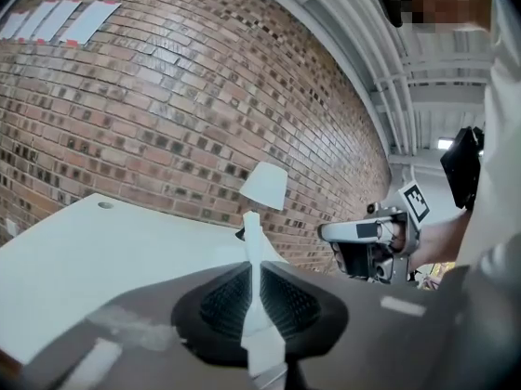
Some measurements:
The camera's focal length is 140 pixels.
the white lamp located at <266, 184>_width: 17 centimetres
the white lamp located at <266, 184> camera depth: 57 centimetres
